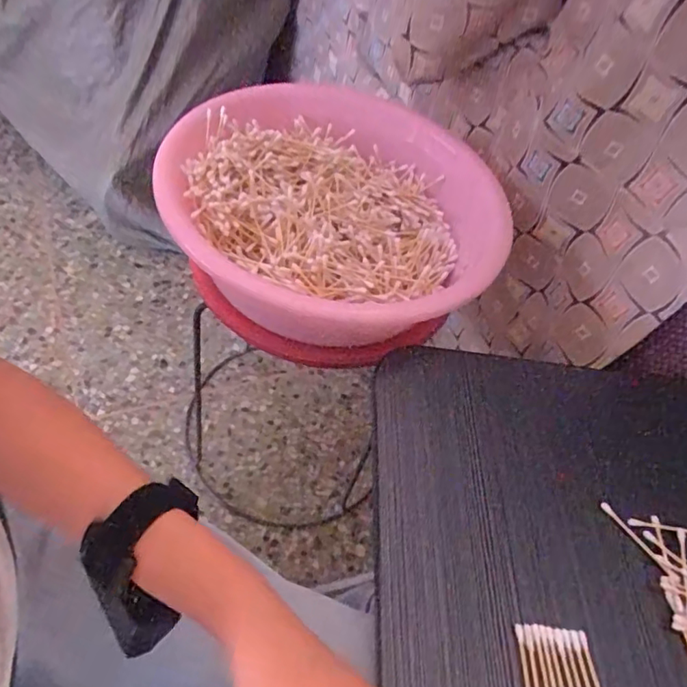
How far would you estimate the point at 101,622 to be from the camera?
35.6 cm

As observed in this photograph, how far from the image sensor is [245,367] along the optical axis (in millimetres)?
1028

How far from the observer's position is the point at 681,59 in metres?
0.422

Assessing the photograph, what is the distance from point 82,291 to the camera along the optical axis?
103.3cm

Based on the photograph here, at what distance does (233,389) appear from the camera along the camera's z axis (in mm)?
996

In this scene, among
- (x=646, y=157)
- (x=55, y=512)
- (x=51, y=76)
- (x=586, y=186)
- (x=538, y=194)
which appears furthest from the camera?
(x=51, y=76)

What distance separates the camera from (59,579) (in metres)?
0.364

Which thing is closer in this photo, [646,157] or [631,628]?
[631,628]

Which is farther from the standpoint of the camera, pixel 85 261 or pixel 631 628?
pixel 85 261

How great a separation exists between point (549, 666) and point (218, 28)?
99.6 cm

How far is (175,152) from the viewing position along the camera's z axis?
51.8 centimetres

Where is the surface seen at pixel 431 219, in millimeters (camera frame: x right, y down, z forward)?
(97, -136, 601)

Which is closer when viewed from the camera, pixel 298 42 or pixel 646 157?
pixel 646 157

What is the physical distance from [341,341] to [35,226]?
0.893m

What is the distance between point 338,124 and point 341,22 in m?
0.320

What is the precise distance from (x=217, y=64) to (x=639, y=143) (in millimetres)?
765

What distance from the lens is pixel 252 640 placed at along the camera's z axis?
254 millimetres

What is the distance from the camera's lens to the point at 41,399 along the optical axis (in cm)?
32.3

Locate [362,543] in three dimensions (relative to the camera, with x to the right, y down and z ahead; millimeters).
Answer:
(30, 318, 869)

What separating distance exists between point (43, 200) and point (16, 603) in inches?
40.23

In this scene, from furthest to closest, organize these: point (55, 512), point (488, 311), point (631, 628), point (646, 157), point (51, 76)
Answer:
point (51, 76) > point (488, 311) > point (646, 157) > point (631, 628) > point (55, 512)

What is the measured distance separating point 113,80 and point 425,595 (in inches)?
38.62

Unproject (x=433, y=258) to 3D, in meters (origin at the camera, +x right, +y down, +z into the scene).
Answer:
(0.096, -0.091, 0.582)
